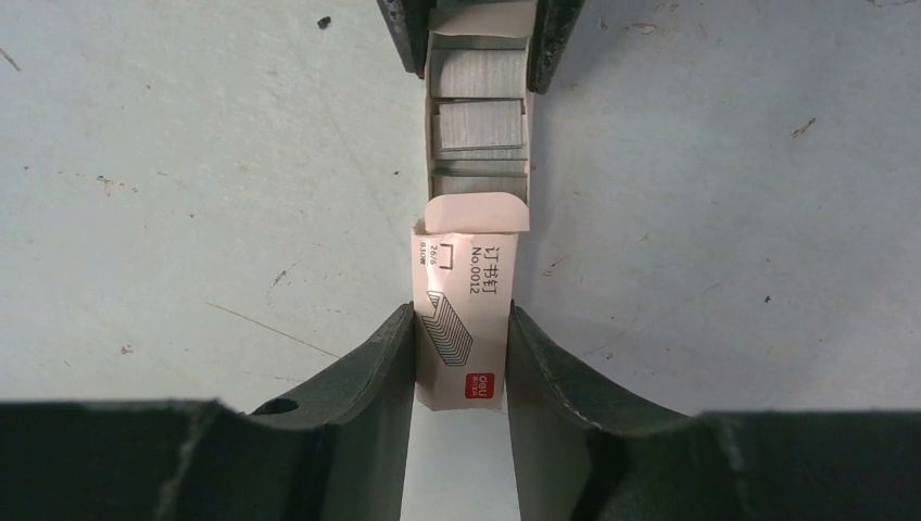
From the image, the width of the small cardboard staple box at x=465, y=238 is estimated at 27 mm.
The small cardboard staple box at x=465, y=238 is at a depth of 124 mm.
